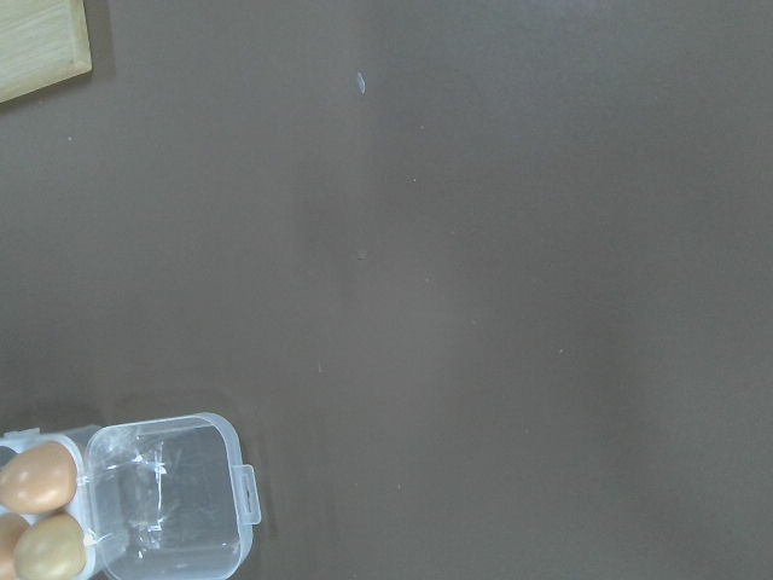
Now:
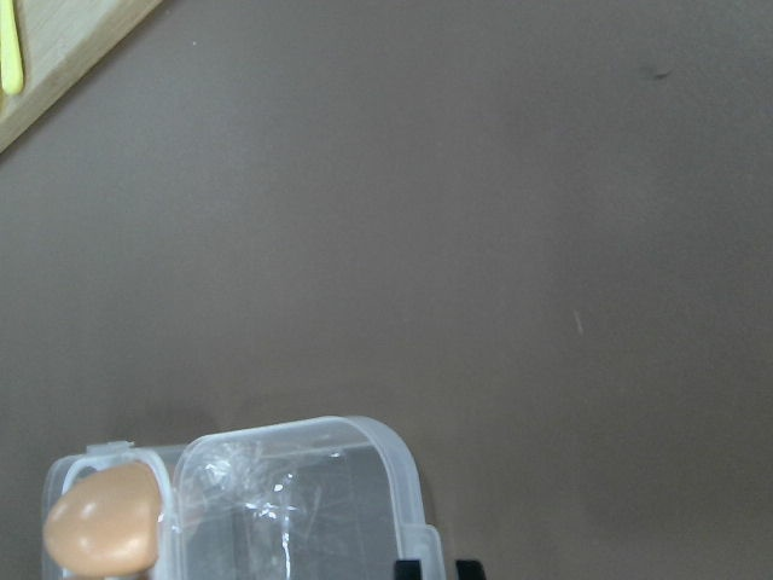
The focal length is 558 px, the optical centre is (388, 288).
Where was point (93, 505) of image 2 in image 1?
[26, 473]
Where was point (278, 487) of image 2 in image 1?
[151, 451]
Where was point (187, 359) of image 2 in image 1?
[70, 368]
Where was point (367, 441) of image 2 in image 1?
[210, 424]
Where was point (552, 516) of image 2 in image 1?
[305, 455]
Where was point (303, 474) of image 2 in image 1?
[168, 442]
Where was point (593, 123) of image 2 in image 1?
[332, 270]
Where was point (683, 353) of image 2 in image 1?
[362, 383]
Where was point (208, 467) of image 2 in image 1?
[105, 443]
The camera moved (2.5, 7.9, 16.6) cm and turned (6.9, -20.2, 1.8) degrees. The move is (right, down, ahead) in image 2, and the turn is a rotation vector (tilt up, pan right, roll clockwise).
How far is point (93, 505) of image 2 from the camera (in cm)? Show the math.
Same point in image 1: (26, 473)
Lens distortion: small
With the camera's turn undone = (26, 473) rotated by (-6.9, 20.2, -1.8) degrees = (258, 526)
Disparity in x = 258 - 93 = 165 px
Pixels from centre = 258 - 388 = -130 px
Depth = (focal length * move right - pixels from centre * move ahead) / disparity = (558 * 2.5 - (-130) * 16.6) / 165 = (1395 - (-2158)) / 165 = 3553 / 165 = 21.5 cm
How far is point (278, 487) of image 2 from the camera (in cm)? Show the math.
Same point in image 1: (151, 451)
Lens distortion: small
With the camera's turn undone = (151, 451) rotated by (-6.9, 20.2, -1.8) degrees = (362, 515)
Disparity in x = 362 - 278 = 84 px
Pixels from centre = 362 - 388 = -26 px
Depth = (focal length * move right - pixels from centre * move ahead) / disparity = (558 * 2.5 - (-26) * 16.6) / 84 = (1395 - (-431.6)) / 84 = 1826.6 / 84 = 21.7 cm
